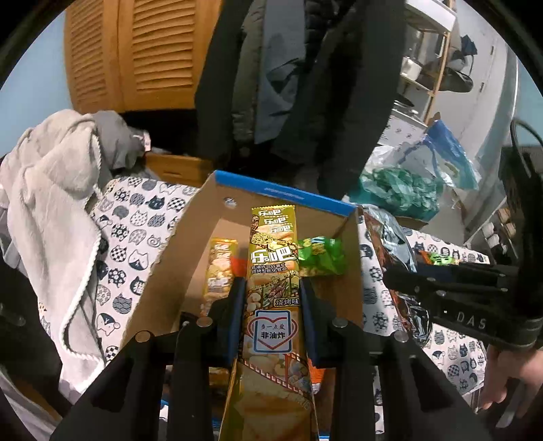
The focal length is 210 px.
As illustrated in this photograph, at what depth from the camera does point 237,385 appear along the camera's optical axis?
0.238ft

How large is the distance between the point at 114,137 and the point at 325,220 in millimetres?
692

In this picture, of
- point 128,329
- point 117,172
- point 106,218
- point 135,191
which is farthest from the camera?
point 117,172

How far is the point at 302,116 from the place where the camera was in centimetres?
52.6

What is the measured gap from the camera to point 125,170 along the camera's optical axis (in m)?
0.62

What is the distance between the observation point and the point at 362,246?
0.38 metres

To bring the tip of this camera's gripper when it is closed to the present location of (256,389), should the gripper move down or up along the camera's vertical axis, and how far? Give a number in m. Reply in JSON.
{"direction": "down", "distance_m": 0.035}

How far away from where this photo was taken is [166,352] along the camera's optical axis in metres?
0.06

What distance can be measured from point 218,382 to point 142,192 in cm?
40.4

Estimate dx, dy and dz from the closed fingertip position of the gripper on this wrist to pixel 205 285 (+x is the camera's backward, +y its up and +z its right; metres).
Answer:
(-0.134, -0.042, -0.087)

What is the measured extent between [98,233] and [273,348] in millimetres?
365

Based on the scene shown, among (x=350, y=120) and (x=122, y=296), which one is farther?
(x=350, y=120)

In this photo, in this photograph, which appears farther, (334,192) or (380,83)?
(334,192)

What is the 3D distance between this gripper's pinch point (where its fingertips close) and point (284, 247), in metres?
0.03

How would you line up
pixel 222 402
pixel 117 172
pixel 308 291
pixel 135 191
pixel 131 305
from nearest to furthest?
pixel 308 291 < pixel 222 402 < pixel 131 305 < pixel 135 191 < pixel 117 172

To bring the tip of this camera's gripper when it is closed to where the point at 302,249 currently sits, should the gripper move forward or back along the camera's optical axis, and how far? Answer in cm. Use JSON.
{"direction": "forward", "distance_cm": 17.1}

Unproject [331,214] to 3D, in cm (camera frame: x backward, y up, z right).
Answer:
(-31.7, 2.2, 9.6)

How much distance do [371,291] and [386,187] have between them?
1.036 feet

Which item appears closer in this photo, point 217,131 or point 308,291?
point 308,291

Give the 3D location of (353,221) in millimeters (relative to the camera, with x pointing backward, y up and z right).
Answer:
(-294, 11, 124)

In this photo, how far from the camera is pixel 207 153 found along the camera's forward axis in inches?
23.06

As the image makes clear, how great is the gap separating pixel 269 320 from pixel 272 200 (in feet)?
0.80

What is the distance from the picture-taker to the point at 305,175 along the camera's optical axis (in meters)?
0.77

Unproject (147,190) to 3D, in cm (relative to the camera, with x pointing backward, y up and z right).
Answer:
(-40.3, 8.6, -27.6)

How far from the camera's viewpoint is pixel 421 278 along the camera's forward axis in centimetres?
12.2

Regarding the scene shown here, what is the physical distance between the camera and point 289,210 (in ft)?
0.53

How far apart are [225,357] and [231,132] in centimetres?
59.0
